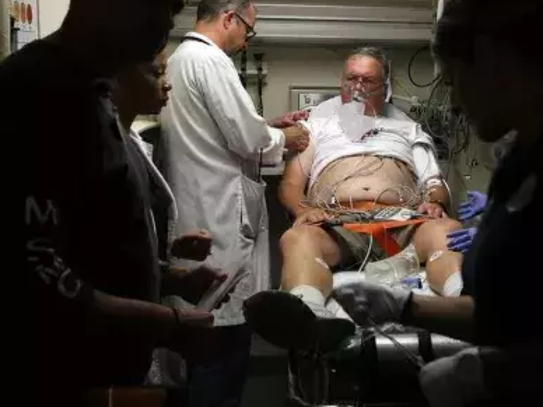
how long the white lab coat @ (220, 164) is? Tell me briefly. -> Looks like 112 centimetres.
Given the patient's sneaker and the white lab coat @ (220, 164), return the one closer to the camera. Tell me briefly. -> The patient's sneaker.
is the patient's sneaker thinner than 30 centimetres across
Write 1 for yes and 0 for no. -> 1
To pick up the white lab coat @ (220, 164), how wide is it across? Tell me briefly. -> About 45 centimetres, judging by the image.
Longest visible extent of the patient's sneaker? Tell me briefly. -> Best guess, 28 centimetres.
